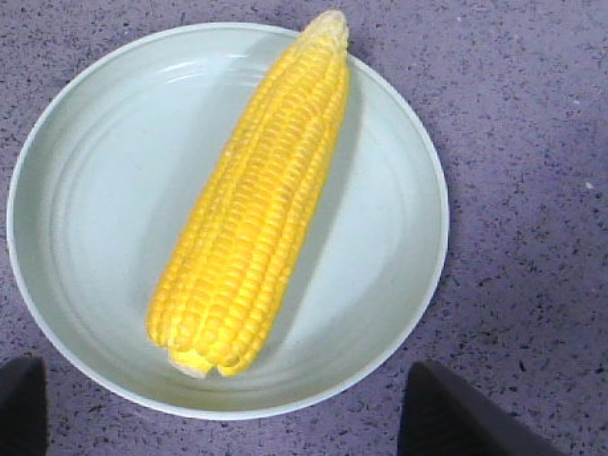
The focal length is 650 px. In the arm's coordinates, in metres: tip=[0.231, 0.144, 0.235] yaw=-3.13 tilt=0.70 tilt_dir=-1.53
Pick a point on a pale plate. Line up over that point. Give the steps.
Pale plate: pixel (118, 155)
Spot straight below the gripper: (228, 443)
Error right in the picture ≈ -0.056 m
Error up in the picture ≈ 0.135 m
Picture right, in the arm's axes = (cos(yaw), sin(yaw)) = (cos(-3.13), sin(-3.13)) = (-1.000, -0.012)
Picture up, in the arm's axes = (-sin(yaw), cos(yaw)) = (0.012, -1.000)
Move = error right × picture right + error up × picture up = -0.056 × (-1.000, -0.012) + 0.135 × (0.012, -1.000) = (0.058, -0.134) m
New position = tip + move = (0.231, 0.144) + (0.058, -0.134) = (0.289, 0.010) m
Length of the move = √(0.058² + (-0.134)²) = 0.146 m
Lined up to begin with (within 0.02 m)? 0.146 ≥ 0.02, so no
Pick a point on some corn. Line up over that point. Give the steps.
Corn: pixel (221, 285)
Spot straight below the gripper: (228, 443)
Error right in the picture ≈ -0.004 m
Error up in the picture ≈ 0.056 m
Picture right, in the arm's axes = (cos(yaw), sin(yaw)) = (cos(-3.13), sin(-3.13)) = (-1.000, -0.012)
Picture up, in the arm's axes = (-sin(yaw), cos(yaw)) = (0.012, -1.000)
Move = error right × picture right + error up × picture up = -0.004 × (-1.000, -0.012) + 0.056 × (0.012, -1.000) = (0.005, -0.056) m
New position = tip + move = (0.231, 0.144) + (0.005, -0.056) = (0.236, 0.088) m
Length of the move = √(0.005² + (-0.056)²) = 0.056 m
Lined up to begin with (within 0.02 m)? 0.056 ≥ 0.02, so no
